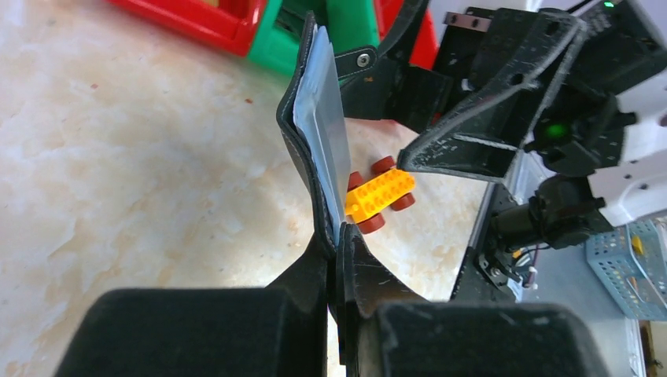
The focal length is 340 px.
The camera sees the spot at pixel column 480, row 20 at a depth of 9.4 inches.
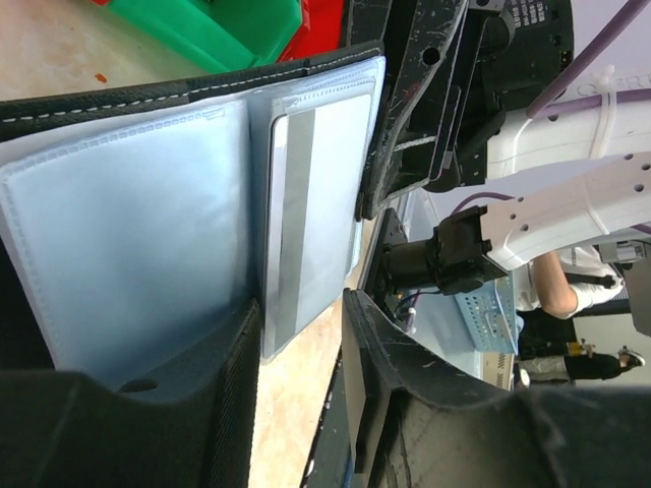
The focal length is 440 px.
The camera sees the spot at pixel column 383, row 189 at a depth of 8.0 inches.
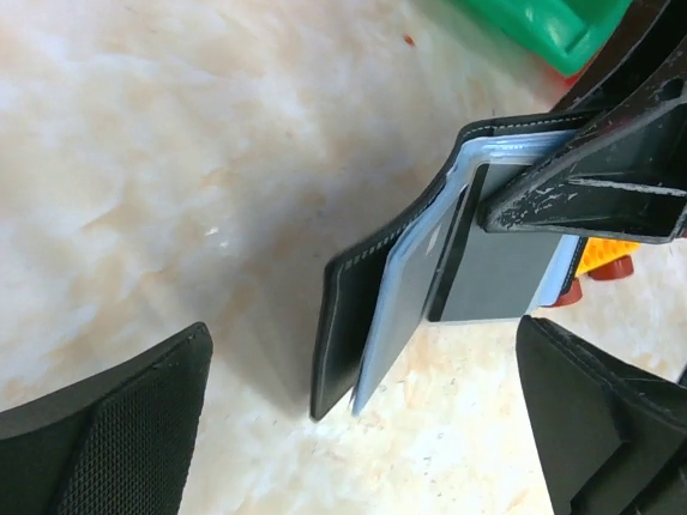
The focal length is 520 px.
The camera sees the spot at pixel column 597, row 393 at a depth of 3.8 inches.
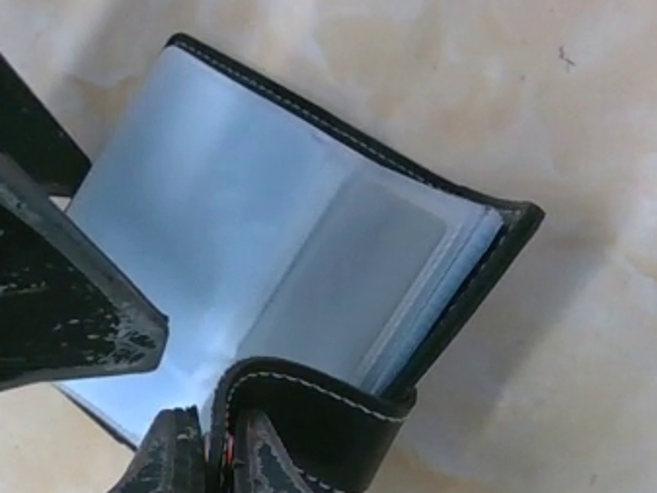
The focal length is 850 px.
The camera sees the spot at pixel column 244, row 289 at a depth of 8.4 inches.
